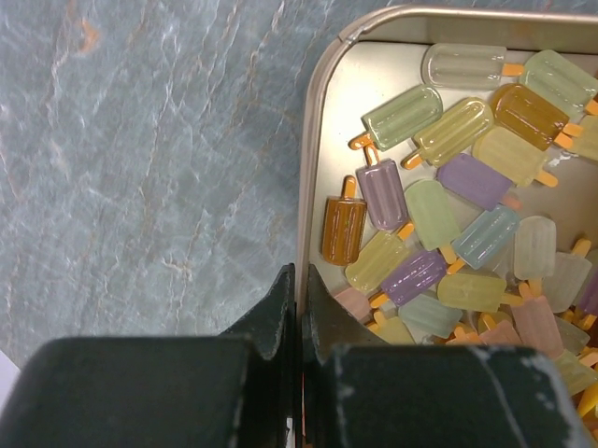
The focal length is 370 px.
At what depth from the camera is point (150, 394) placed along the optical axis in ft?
0.102

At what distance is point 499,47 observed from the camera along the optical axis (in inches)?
5.00

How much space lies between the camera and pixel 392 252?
151 mm

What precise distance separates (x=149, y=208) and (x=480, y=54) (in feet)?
0.630

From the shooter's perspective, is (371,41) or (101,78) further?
(101,78)

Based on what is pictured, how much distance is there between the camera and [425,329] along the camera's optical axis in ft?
0.529

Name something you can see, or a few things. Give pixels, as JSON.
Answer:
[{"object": "shallow metal tin", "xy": [314, 168]}]

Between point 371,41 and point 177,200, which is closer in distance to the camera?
point 371,41

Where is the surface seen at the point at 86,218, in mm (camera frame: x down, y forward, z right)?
(-4, 240, -144)

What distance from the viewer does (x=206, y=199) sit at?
0.213 metres

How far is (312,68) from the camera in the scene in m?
0.177

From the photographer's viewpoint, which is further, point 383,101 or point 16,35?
point 16,35

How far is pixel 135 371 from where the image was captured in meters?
0.032

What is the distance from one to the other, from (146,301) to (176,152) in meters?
0.108

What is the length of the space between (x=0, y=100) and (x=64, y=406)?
0.907 feet

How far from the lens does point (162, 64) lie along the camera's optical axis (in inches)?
7.66

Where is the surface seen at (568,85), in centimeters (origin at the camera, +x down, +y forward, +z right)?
(-5.0, 13.0, 9.5)
